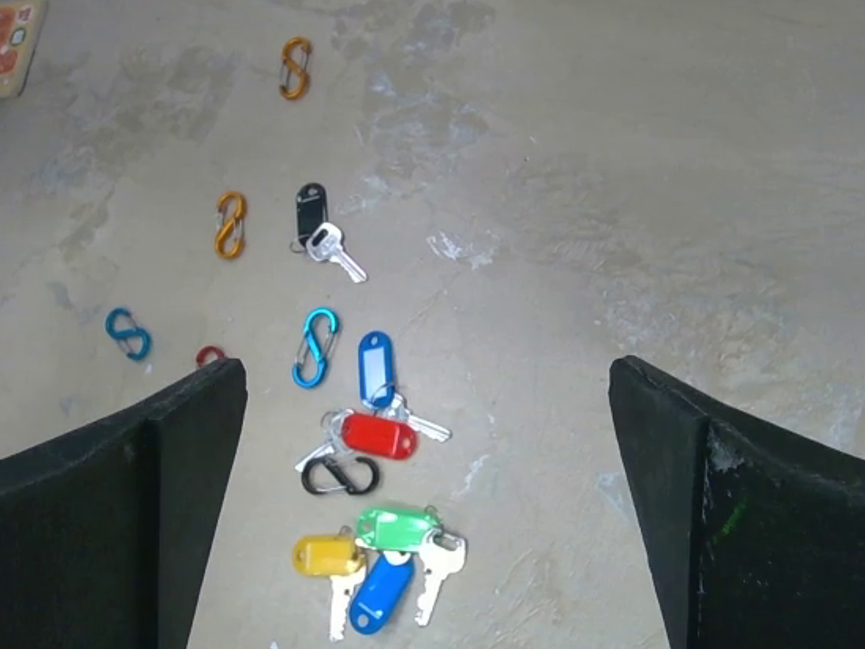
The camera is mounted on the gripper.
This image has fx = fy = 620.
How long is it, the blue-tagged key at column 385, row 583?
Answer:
Roughly 4.8 cm
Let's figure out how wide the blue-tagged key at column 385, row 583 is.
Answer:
Roughly 2.2 cm
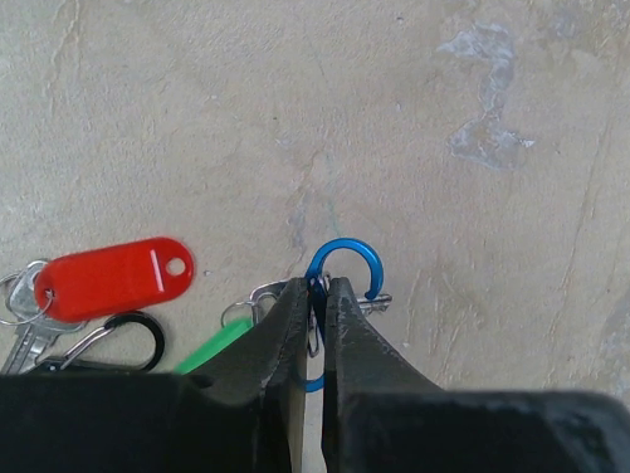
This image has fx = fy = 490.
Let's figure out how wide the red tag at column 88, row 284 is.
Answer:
Roughly 2.1 cm
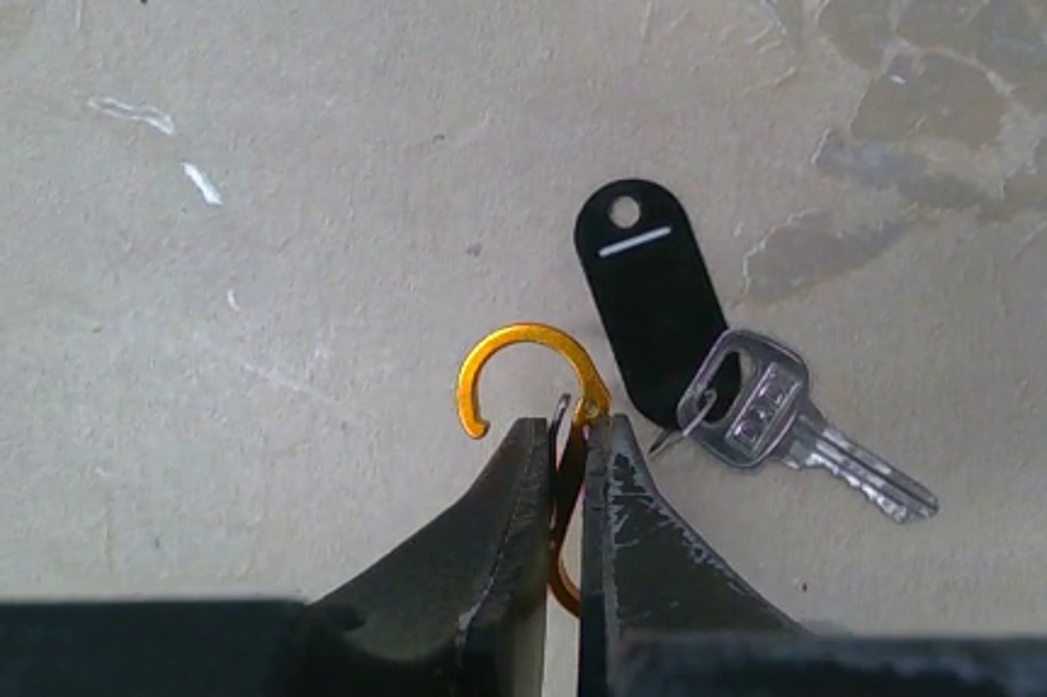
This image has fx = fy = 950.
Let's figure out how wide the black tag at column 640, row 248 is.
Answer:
Roughly 2.2 cm
